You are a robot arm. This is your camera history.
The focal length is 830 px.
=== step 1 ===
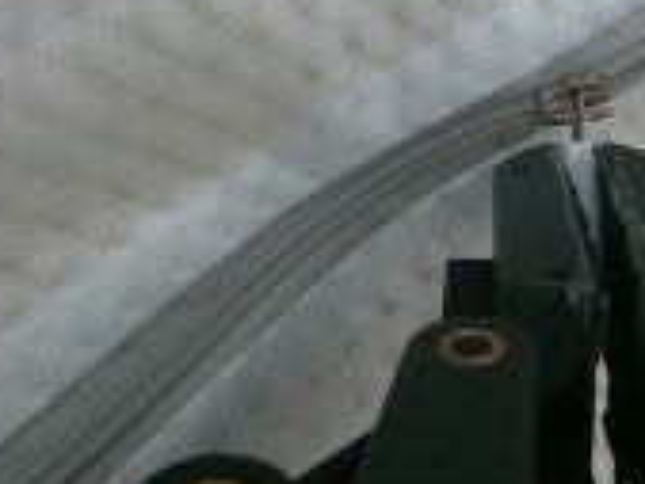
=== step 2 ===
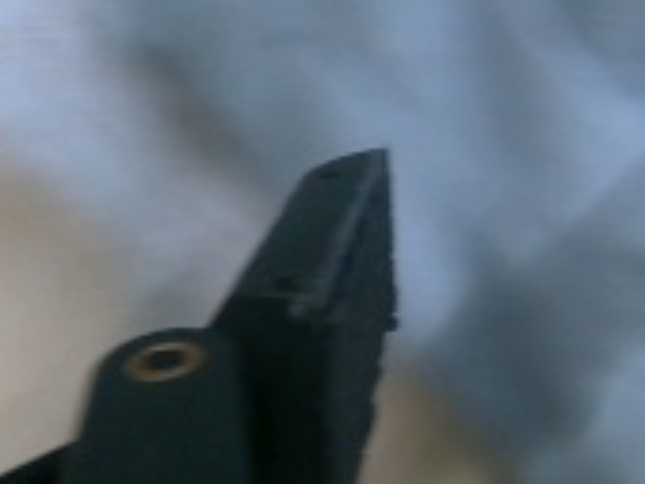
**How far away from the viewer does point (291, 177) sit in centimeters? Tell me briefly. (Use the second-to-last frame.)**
The depth is 10.0 cm.

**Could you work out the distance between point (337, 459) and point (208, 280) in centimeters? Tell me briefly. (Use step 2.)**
9.2 cm or so.

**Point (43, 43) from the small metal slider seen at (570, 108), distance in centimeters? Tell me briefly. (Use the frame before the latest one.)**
I get 6.3 cm.

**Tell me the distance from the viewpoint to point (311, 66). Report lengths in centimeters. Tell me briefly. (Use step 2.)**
That's 16.3 cm.

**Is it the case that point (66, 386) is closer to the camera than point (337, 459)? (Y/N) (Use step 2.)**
N.

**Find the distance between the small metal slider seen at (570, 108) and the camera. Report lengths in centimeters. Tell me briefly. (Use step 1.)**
Looks like 10.4 cm.

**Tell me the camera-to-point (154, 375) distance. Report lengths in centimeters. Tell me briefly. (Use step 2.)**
Point (154, 375) sits about 6.8 cm away.

